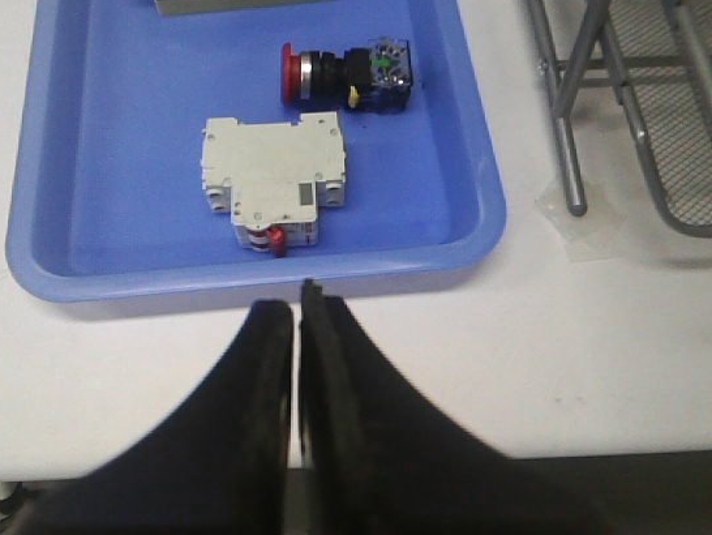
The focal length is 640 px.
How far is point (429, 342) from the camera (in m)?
0.332
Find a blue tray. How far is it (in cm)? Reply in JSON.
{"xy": [114, 221], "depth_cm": 36.7}
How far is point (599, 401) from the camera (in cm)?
31.6
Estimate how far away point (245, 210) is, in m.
0.327
